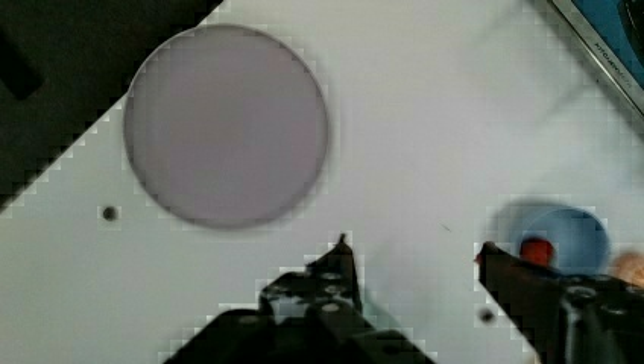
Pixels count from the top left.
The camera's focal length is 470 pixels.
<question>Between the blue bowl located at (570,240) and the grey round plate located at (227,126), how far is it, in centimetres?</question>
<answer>45.5 centimetres</answer>
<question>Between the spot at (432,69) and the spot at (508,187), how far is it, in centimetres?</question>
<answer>18.0 centimetres</answer>
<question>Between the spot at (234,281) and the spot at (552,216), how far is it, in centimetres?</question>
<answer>41.1 centimetres</answer>
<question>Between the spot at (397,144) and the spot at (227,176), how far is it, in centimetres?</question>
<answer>21.5 centimetres</answer>
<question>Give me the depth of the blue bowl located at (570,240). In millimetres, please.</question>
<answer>602 millimetres</answer>
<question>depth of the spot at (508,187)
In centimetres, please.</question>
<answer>60.0 centimetres</answer>
